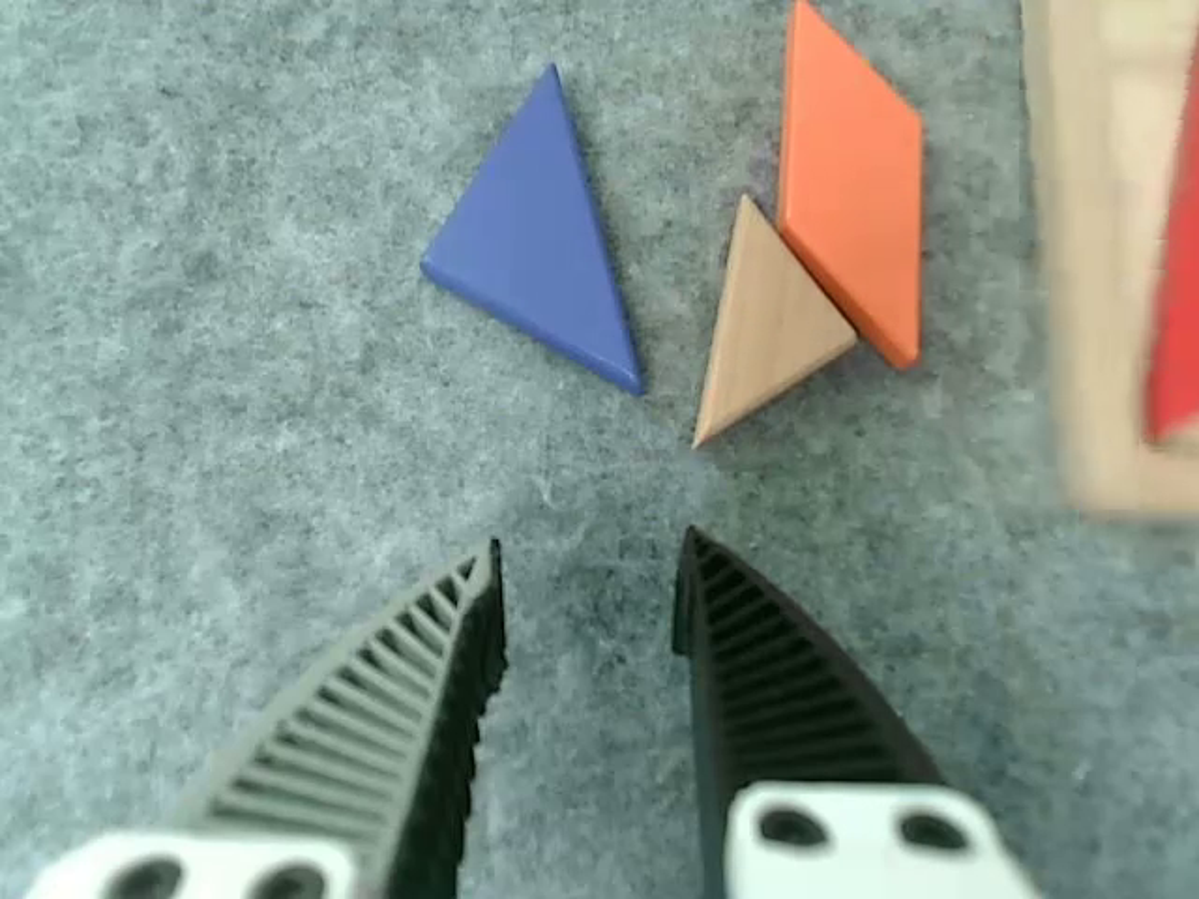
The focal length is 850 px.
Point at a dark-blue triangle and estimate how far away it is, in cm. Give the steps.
Pixel: (534, 233)
Opposite edges: (425, 276), (603, 227)
Size in the image = √((603 − 425)² + (276 − 227)²) = 185 px
Physical size ≈ 3.3 cm
Distance from the camera = focal length × physical size ÷ size in the image = 850 × 3.3 ÷ 185 = 15.2 cm
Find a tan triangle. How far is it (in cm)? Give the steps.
Pixel: (767, 328)
Opposite edges: (716, 320), (853, 346)
Size in the image = √((853 − 716)² + (346 − 320)²) = 139 px
Physical size ≈ 2.4 cm
Distance from the camera = focal length × physical size ÷ size in the image = 850 × 2.4 ÷ 139 = 14.7 cm
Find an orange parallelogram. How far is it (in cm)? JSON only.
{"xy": [853, 178], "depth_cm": 15.3}
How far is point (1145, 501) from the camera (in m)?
0.15
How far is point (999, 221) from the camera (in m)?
0.16
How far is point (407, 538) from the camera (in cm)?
15.1
